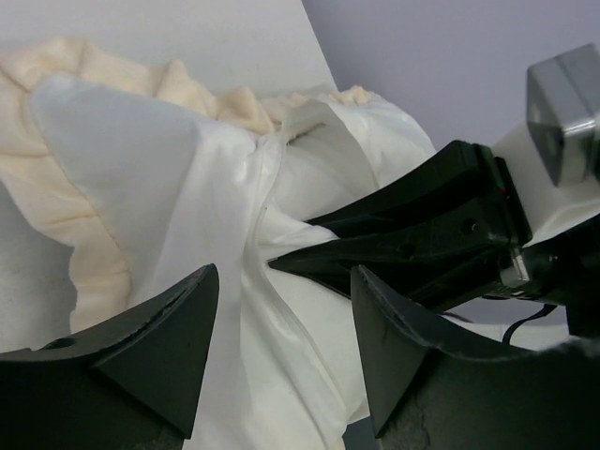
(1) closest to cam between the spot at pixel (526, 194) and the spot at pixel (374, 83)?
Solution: Out of the spot at pixel (526, 194) and the spot at pixel (374, 83), closest to the camera is the spot at pixel (526, 194).
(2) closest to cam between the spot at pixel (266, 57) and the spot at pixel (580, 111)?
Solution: Out of the spot at pixel (266, 57) and the spot at pixel (580, 111), closest to the camera is the spot at pixel (580, 111).
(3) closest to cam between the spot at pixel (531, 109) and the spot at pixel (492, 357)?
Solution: Out of the spot at pixel (531, 109) and the spot at pixel (492, 357), closest to the camera is the spot at pixel (492, 357).
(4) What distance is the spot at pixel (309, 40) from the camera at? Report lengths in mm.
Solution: From where the picture was taken, the spot at pixel (309, 40) is about 693 millimetres away.
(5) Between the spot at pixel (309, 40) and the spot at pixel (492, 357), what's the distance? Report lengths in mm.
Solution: The straight-line distance between the spot at pixel (309, 40) and the spot at pixel (492, 357) is 736 millimetres.
